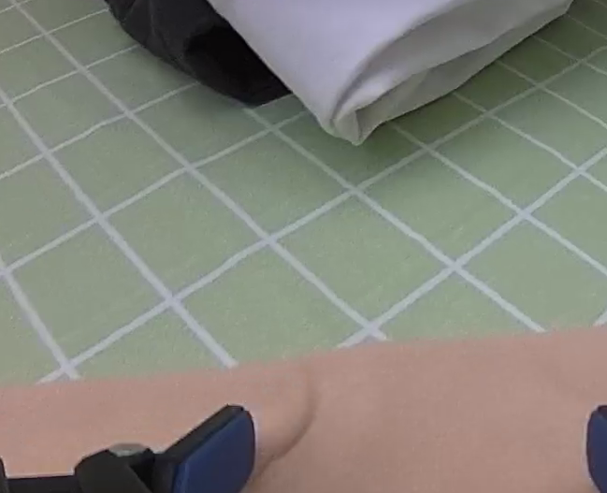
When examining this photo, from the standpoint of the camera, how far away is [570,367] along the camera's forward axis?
19.2cm

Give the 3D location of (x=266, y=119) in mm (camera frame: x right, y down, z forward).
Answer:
(-15, -50, 273)

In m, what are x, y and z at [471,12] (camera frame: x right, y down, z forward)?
(0.057, -0.082, 0.229)

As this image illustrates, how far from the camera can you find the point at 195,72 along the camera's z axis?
26.2cm

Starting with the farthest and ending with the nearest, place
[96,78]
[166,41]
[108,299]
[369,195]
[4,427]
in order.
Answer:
[96,78], [166,41], [369,195], [108,299], [4,427]

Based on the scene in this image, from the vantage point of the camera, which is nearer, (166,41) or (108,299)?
(108,299)

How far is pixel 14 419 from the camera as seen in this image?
18.0 centimetres

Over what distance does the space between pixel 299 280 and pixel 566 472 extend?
0.10 meters

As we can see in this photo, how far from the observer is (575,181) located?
251mm

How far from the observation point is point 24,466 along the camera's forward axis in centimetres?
17.0

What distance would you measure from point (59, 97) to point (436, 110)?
0.16 m

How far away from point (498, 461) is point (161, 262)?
11.9cm

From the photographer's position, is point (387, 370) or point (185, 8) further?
point (185, 8)

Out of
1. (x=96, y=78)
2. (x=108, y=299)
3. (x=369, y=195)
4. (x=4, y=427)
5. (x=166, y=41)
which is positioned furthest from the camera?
(x=96, y=78)

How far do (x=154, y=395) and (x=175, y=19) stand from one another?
148 millimetres

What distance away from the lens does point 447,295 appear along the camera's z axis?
0.21 m

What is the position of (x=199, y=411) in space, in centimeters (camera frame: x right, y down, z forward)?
(-2.9, 4.4, 18.3)

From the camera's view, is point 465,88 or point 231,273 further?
point 465,88

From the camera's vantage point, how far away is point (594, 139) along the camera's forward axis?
269 millimetres

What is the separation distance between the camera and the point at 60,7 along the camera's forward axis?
1.132ft

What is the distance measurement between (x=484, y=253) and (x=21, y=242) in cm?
15.7

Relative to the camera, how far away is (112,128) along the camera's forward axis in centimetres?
26.9

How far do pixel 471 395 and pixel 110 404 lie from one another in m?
0.10
